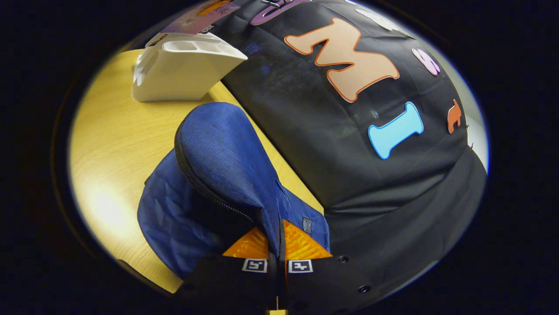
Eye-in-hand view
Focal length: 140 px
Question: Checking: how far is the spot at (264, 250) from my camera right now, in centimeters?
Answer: 8.2 cm

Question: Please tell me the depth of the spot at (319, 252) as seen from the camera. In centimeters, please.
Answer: 7.9 cm

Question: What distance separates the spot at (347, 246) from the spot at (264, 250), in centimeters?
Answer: 83.0 cm

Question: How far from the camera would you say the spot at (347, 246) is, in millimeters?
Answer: 611 mm

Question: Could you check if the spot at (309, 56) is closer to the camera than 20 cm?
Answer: No

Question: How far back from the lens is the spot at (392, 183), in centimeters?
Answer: 48.0 cm

